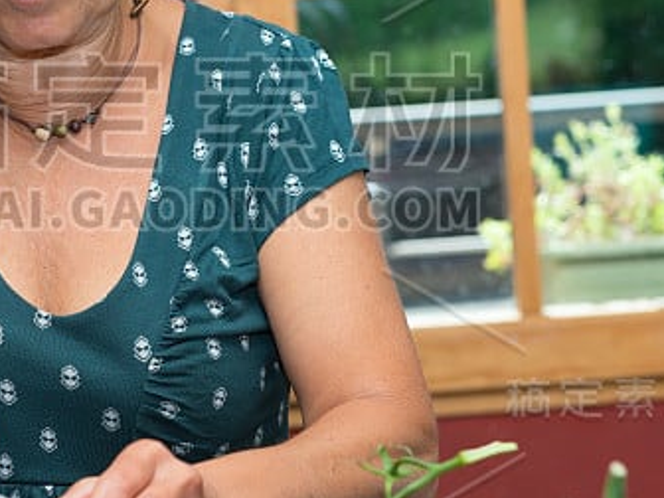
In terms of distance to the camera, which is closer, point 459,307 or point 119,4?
point 119,4

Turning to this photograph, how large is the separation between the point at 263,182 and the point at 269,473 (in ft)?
0.93

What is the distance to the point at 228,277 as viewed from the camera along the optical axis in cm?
127

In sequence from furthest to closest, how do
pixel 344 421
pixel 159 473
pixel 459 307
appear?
pixel 459 307 → pixel 344 421 → pixel 159 473

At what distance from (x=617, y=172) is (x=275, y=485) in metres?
1.20

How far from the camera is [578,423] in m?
2.11

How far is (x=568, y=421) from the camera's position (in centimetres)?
211

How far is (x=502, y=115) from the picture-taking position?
2.12m

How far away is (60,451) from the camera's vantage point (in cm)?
127

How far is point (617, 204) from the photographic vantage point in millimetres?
2200

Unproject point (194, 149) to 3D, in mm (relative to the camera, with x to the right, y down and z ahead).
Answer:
(-105, -76, 1314)

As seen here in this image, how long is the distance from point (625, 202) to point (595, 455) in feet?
1.05

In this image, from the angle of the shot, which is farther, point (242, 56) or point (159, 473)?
point (242, 56)

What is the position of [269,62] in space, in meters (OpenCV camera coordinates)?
(-0.05, -0.15, 1.36)

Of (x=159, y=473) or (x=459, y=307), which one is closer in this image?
(x=159, y=473)

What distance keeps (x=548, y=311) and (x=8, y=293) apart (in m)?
1.02

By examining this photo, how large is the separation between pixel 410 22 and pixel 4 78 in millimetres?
869

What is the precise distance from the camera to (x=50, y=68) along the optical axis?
4.32 feet

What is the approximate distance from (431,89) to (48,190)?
907mm

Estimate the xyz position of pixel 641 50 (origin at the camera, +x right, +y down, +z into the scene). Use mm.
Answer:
(384, -248, 2175)

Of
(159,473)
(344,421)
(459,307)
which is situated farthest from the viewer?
(459,307)

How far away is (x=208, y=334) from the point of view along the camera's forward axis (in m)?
1.28

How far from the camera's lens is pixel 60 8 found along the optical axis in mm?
1191
